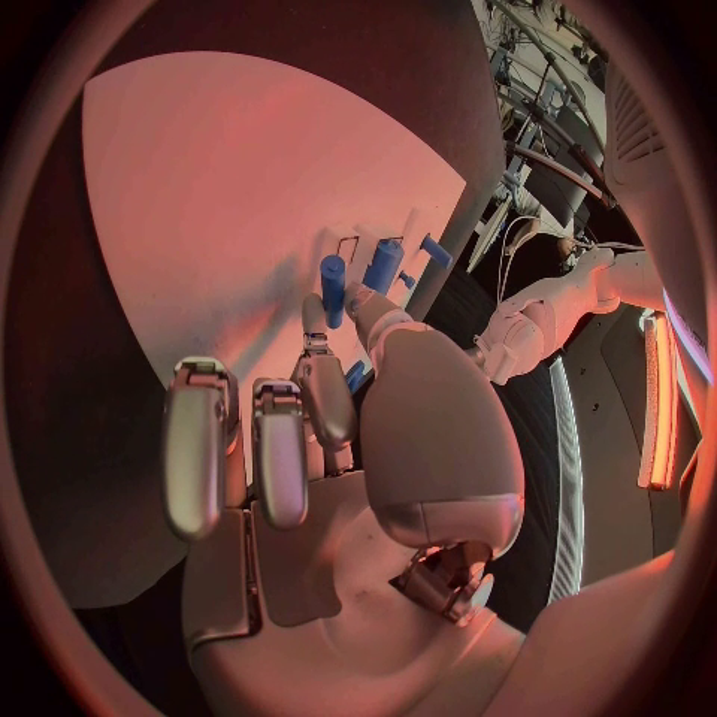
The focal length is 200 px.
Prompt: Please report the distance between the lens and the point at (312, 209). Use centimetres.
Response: Approximately 9.7 centimetres.

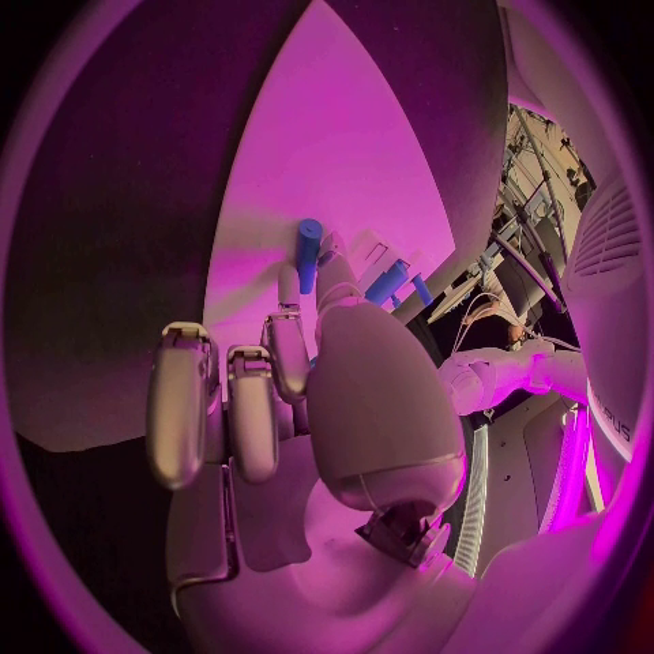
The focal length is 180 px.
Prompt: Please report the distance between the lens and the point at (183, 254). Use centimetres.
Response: Approximately 8.0 centimetres.

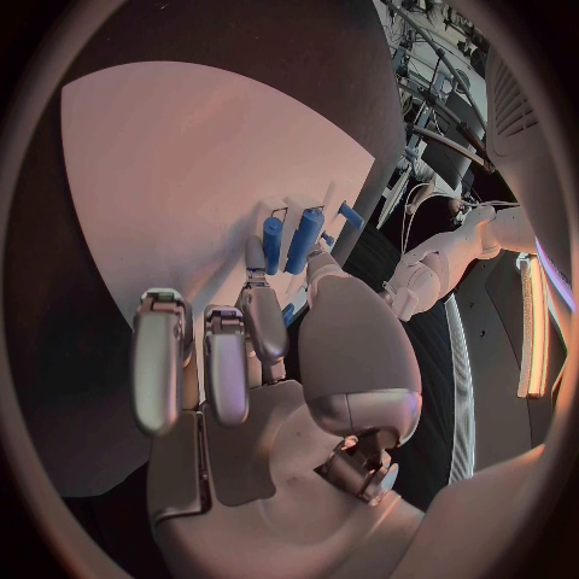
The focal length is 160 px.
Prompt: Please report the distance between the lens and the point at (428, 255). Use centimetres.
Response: Approximately 26.6 centimetres.

